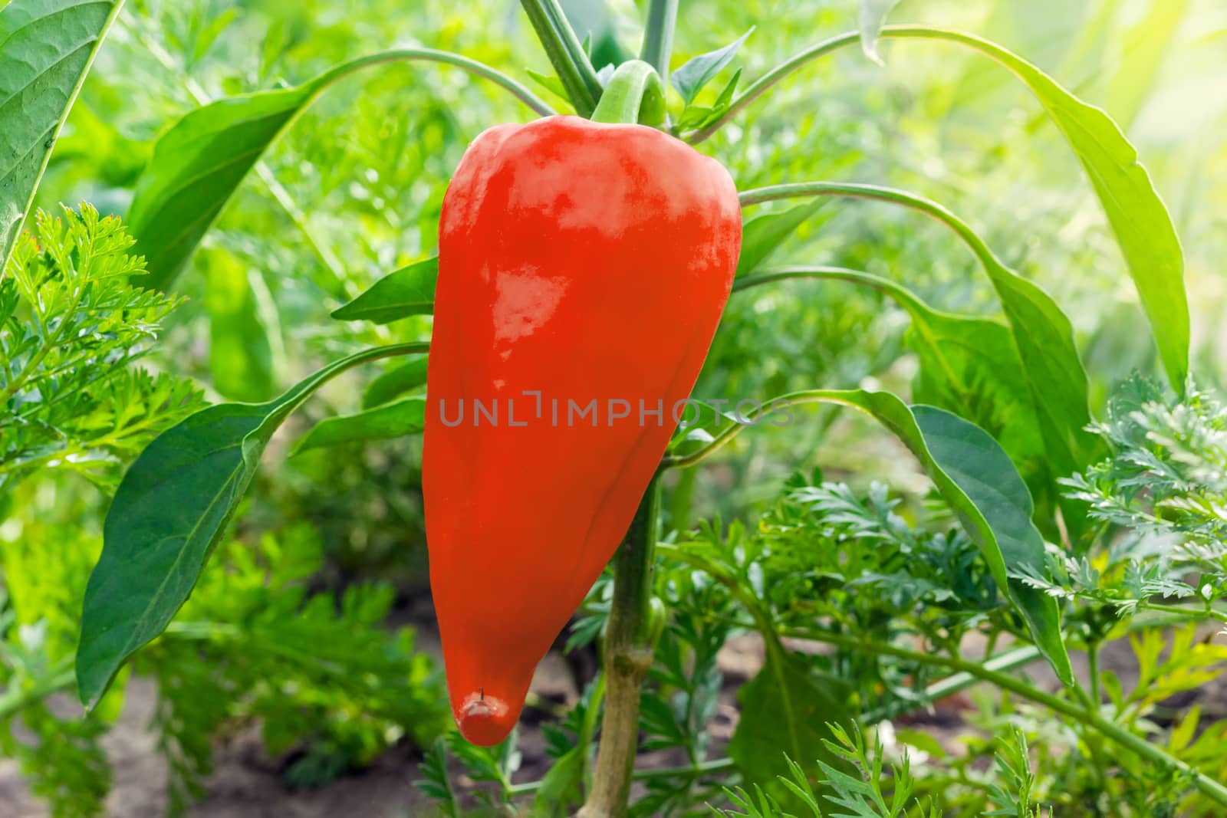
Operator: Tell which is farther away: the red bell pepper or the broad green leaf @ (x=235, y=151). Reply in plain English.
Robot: The more distant is the broad green leaf.
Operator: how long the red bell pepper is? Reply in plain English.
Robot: 11.3 centimeters, roughly.
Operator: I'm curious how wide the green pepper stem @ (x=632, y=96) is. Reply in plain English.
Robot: 1.3 centimeters, roughly.
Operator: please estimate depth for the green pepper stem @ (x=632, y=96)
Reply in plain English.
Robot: Estimated at 29.2 centimeters.
